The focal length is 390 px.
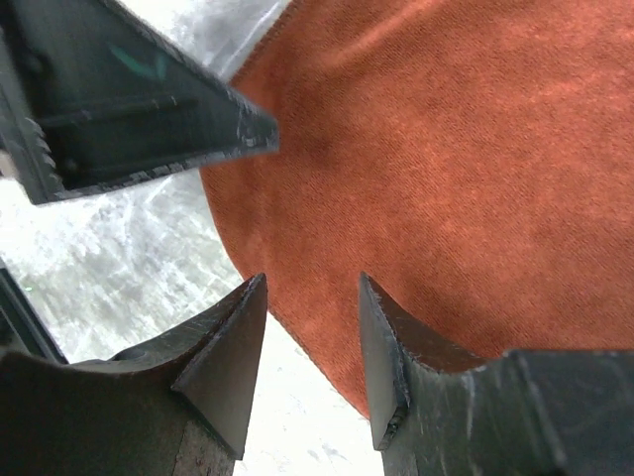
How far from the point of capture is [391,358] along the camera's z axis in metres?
0.076

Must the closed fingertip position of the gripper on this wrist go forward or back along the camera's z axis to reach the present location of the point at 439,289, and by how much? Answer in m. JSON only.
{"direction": "forward", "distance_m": 0.024}

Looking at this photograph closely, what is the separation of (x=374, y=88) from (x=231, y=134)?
0.236ft

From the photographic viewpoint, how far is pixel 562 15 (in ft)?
0.469

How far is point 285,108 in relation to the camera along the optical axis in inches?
7.93

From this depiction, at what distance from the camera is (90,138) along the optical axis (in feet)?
0.423

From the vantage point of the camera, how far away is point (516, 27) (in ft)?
0.492

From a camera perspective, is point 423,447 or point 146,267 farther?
point 146,267

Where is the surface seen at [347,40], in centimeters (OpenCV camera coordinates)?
(1.1, -9.3, 18.3)

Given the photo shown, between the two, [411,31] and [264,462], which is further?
[264,462]

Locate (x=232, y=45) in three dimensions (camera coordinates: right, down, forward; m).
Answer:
(-0.052, -0.107, 0.217)

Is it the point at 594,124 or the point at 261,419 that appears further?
the point at 261,419

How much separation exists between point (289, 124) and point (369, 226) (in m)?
0.068

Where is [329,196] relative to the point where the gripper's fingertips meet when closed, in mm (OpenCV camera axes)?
(8, -38, 46)

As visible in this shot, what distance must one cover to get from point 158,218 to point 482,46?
21.5 cm

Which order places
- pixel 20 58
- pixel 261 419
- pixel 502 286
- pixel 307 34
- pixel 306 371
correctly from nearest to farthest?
pixel 20 58 < pixel 502 286 < pixel 307 34 < pixel 306 371 < pixel 261 419

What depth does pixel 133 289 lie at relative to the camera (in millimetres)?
284

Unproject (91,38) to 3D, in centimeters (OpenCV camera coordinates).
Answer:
(-7.2, -6.1, 11.9)

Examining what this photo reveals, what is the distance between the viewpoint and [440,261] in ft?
0.565

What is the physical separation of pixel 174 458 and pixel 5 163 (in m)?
0.110

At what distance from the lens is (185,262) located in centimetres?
25.4

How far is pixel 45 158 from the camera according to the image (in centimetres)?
11.8

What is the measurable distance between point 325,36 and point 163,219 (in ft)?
0.509

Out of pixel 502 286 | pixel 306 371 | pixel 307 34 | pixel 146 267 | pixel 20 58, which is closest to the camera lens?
pixel 20 58

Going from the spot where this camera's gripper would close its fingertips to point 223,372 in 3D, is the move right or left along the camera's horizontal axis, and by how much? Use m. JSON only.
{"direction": "left", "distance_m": 0.018}

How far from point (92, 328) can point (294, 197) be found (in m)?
0.228

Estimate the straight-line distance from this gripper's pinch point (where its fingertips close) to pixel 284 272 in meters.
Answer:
0.067
